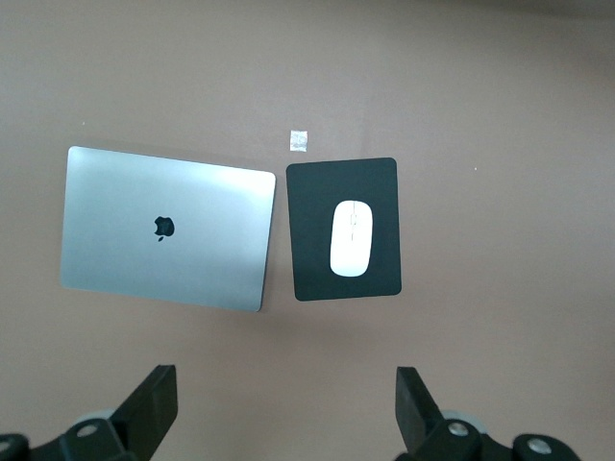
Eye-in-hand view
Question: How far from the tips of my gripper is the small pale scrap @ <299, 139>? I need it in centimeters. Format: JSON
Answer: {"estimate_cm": 43.1}

